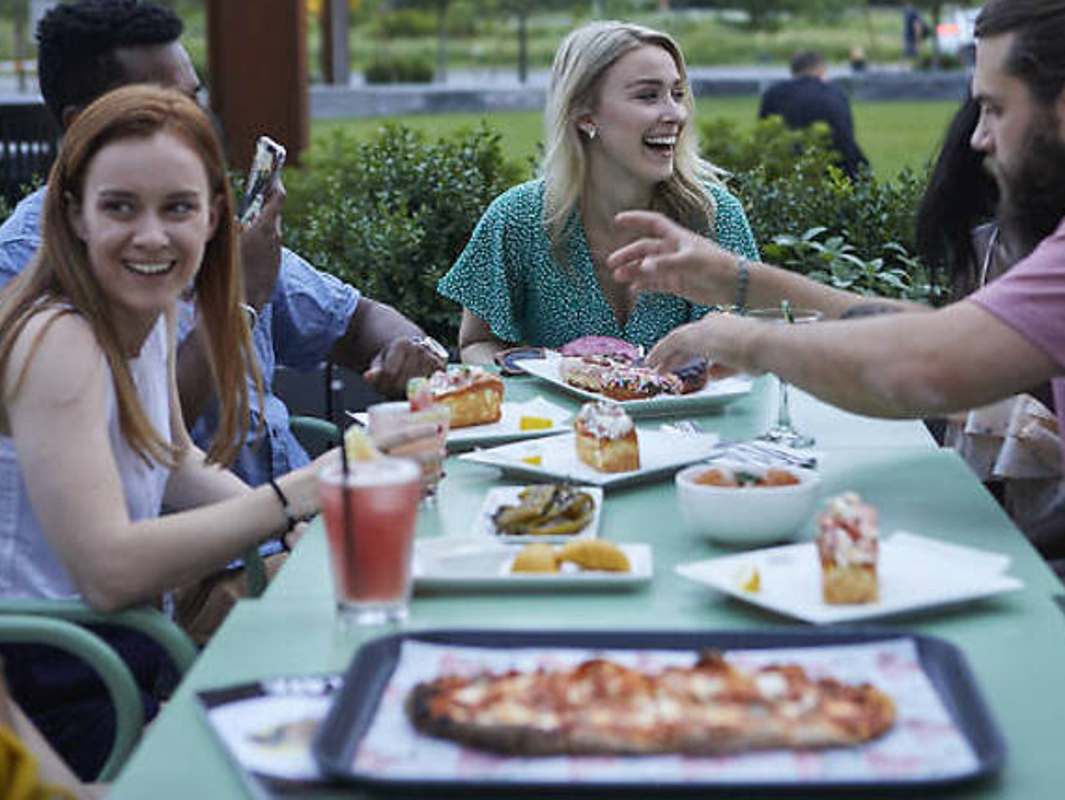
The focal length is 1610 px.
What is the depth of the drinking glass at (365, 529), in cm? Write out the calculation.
Edge pixels: (376, 456), (376, 624)
Actual span: about 19.2 cm
Apparent span = 624 - 456 = 168 px
Distance from the camera = focal length * actual span / apparent span = 1610 * 19.2 / 168 = 184.0 cm
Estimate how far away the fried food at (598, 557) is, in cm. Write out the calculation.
Edge pixels: (556, 555), (629, 560)
Actual span: about 9.4 cm
Apparent span = sqrt((629 - 556)^2 + (560 - 555)^2) = 73 px
Distance from the camera = focal length * actual span / apparent span = 1610 * 9.4 / 73 = 207.3 cm
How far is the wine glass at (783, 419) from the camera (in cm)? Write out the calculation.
Edge pixels: (783, 301), (779, 446)
Actual span: about 25.4 cm
Apparent span = sqrt((783 - 779)^2 + (446 - 301)^2) = 145 px
Distance from the camera = focal length * actual span / apparent span = 1610 * 25.4 / 145 = 282.0 cm
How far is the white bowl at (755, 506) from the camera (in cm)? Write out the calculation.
Edge pixels: (676, 495), (815, 502)
Actual span: about 18.9 cm
Apparent span = sqrt((815 - 676)^2 + (502 - 495)^2) = 139 px
Distance from the camera = focal length * actual span / apparent span = 1610 * 18.9 / 139 = 218.9 cm
